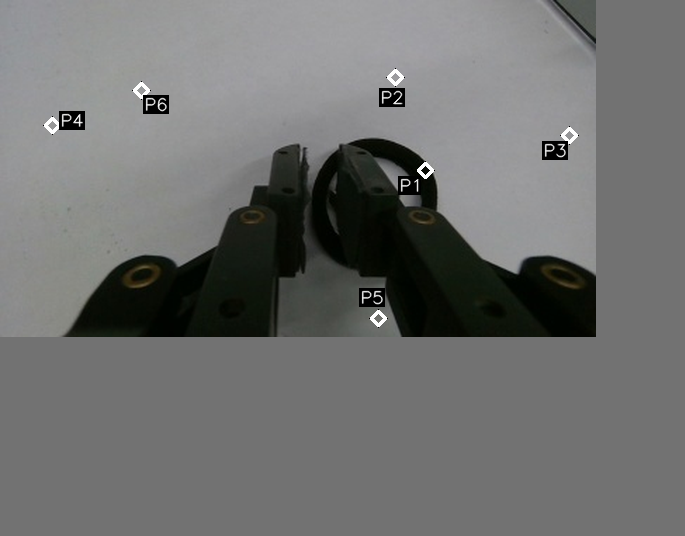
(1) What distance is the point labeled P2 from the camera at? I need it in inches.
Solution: 5.2 inches
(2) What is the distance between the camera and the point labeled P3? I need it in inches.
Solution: 4.8 inches
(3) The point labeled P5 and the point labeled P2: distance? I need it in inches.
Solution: 3.8 inches
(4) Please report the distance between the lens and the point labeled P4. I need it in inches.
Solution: 5.0 inches
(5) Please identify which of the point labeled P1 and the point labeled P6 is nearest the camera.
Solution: The point labeled P1
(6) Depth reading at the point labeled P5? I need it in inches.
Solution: 3.9 inches
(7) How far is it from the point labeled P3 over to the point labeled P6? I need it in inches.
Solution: 7.1 inches
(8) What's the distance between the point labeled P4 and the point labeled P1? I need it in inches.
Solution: 6.0 inches
